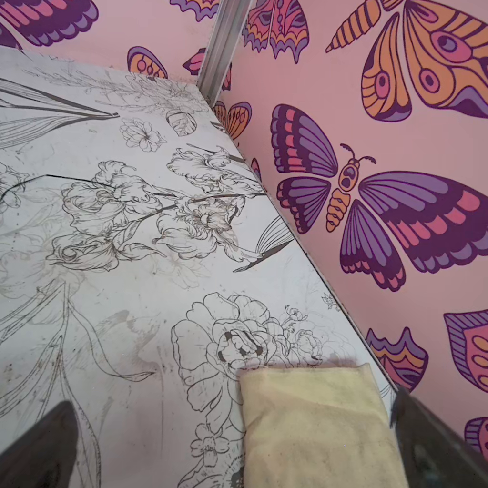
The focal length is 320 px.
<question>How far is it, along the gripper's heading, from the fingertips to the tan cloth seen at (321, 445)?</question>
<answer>8.3 centimetres</answer>
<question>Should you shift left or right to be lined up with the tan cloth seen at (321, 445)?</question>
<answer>right</answer>
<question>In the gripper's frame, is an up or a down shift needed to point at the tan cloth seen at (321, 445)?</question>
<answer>down</answer>
